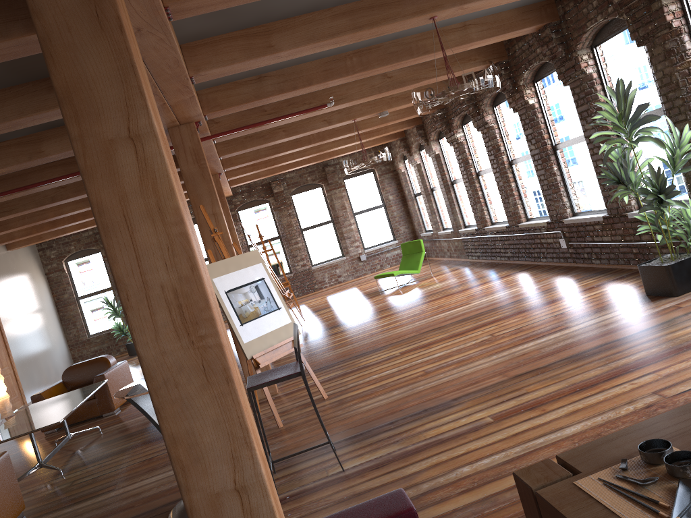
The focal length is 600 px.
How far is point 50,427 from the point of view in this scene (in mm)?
8079

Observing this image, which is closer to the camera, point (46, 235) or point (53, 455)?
point (53, 455)

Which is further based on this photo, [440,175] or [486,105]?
[440,175]

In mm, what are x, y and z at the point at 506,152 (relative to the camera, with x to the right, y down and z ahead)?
(2679, -1321, 9952)

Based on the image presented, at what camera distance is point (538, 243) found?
31.1 feet

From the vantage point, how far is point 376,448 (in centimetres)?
415

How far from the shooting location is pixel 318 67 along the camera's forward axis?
6.66 meters

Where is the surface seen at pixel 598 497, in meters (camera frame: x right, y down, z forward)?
(0.76, 0.80, 1.79)

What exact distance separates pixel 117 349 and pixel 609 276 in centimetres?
1208

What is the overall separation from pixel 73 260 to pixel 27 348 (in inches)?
125

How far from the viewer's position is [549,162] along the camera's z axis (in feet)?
28.0

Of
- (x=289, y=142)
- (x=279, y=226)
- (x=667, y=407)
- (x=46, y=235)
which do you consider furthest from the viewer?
(x=279, y=226)

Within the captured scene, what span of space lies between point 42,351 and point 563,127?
11599 millimetres

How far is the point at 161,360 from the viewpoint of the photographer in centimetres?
208

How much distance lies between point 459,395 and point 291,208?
37.9 ft

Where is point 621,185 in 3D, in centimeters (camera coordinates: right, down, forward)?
(262, -44, 567)

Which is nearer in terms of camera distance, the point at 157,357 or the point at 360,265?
the point at 157,357

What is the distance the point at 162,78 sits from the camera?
475 centimetres

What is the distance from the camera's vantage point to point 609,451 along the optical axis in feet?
6.68

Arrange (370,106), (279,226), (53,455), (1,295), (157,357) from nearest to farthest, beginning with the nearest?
(157,357) → (53,455) → (370,106) → (1,295) → (279,226)

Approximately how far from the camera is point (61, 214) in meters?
10.4

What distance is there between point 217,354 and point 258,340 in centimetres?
345

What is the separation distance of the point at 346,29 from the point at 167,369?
3.91 meters
